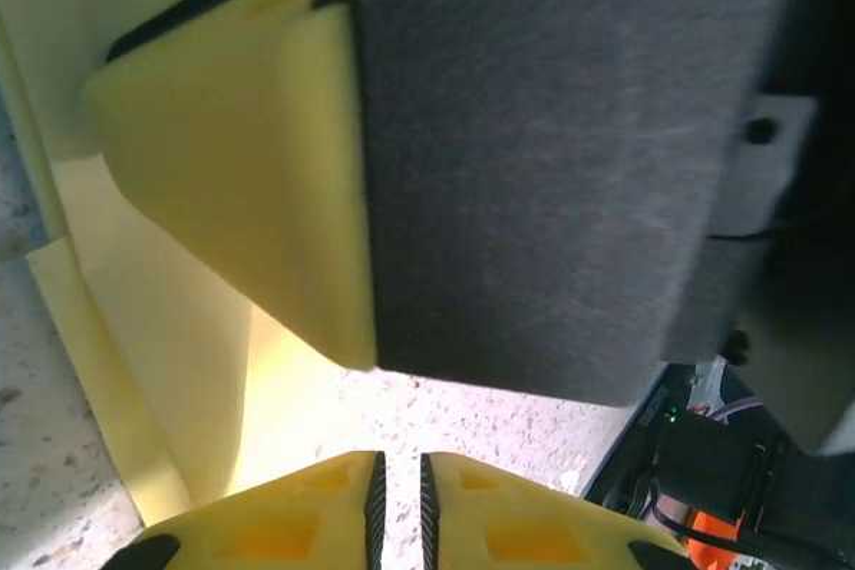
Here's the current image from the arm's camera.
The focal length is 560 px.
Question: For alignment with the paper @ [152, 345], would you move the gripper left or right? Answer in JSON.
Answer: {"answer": "left"}

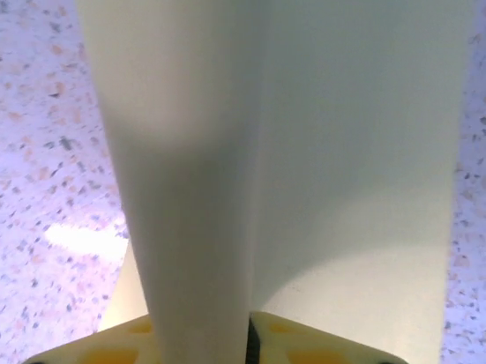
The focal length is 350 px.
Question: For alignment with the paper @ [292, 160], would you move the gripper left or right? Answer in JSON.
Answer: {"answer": "right"}

